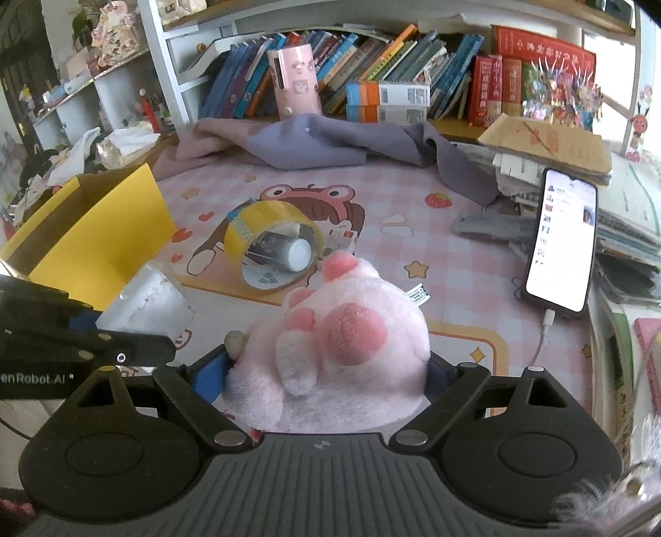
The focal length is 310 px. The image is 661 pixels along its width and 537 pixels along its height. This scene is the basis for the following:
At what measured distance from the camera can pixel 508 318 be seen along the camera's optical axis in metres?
0.25

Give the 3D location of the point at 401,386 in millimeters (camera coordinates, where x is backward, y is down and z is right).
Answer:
(-102, 39, 29)

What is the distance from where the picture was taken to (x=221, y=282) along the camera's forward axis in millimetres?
333

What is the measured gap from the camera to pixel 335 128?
46.0cm

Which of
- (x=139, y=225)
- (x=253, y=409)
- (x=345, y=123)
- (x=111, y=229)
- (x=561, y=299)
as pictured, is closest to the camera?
(x=253, y=409)

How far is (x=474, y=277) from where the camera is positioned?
28.9cm

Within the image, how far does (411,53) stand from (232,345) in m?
0.56

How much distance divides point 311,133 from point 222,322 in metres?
0.34

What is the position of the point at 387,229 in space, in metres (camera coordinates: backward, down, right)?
(-0.358, -0.055, 0.080)

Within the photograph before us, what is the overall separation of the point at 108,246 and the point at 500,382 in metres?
0.39

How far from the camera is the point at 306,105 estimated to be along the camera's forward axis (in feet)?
1.67

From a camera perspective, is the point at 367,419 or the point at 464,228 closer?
the point at 367,419

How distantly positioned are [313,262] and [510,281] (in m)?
0.21

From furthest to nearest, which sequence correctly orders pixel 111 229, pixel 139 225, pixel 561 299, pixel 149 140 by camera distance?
pixel 149 140
pixel 139 225
pixel 111 229
pixel 561 299

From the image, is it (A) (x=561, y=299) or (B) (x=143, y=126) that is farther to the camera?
(B) (x=143, y=126)

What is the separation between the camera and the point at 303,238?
0.992 ft

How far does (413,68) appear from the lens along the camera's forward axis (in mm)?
451

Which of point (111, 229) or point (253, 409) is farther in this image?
point (111, 229)

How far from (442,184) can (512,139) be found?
13.0 centimetres

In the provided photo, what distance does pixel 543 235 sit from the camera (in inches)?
9.84

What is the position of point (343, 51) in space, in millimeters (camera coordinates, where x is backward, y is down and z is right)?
(-466, -421, 43)

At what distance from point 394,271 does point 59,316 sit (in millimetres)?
293

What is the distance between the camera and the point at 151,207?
36.3 centimetres
